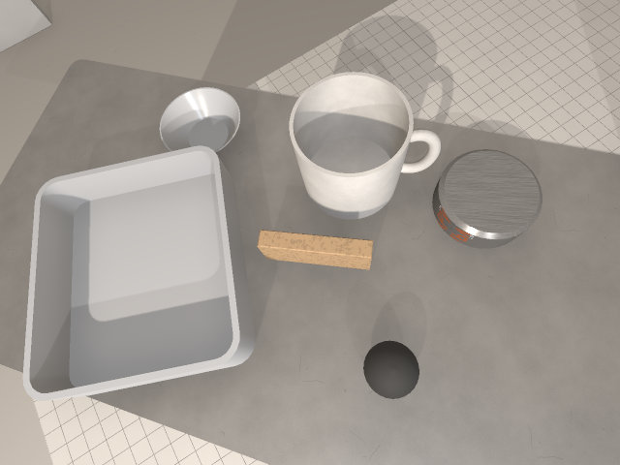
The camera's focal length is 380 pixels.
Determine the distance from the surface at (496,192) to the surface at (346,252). 14 centimetres
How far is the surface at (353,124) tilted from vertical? 2 deg
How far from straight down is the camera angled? 20 deg
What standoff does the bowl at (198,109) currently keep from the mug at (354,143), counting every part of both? 7 centimetres
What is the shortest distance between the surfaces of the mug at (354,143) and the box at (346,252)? 3 centimetres
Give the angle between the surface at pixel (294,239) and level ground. 0 deg
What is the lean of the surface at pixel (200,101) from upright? 38 deg
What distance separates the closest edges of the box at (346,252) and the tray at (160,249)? 2 centimetres
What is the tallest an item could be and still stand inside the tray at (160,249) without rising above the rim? 4 centimetres
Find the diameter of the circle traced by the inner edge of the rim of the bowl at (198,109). 8 centimetres
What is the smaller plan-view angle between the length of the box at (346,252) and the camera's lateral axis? 8 deg
